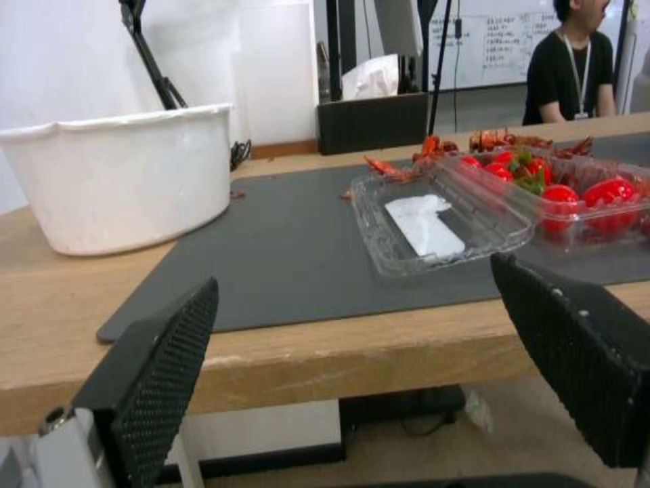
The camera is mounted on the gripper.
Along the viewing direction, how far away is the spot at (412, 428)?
118.1 cm
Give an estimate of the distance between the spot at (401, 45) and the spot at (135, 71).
102.2 cm
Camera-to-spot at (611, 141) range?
46.0 cm
